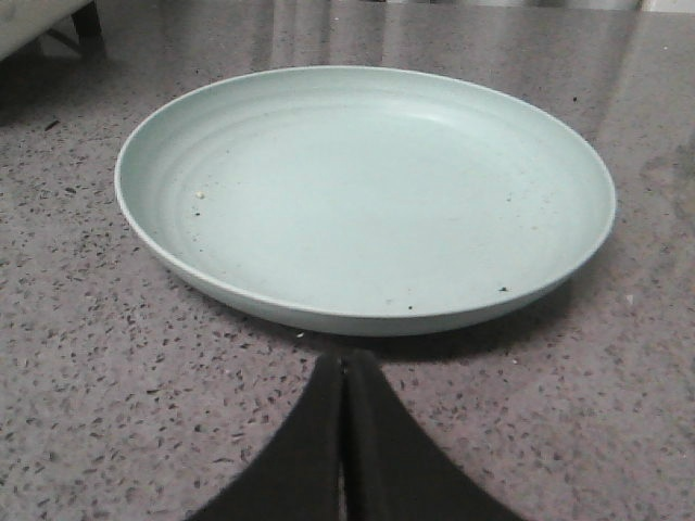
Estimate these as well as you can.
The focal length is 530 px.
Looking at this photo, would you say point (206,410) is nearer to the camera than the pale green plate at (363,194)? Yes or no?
yes

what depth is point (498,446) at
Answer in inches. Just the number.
6

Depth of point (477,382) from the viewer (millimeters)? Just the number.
166

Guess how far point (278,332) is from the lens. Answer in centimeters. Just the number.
18

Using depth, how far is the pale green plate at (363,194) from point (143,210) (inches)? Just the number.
4

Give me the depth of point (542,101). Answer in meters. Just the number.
0.35

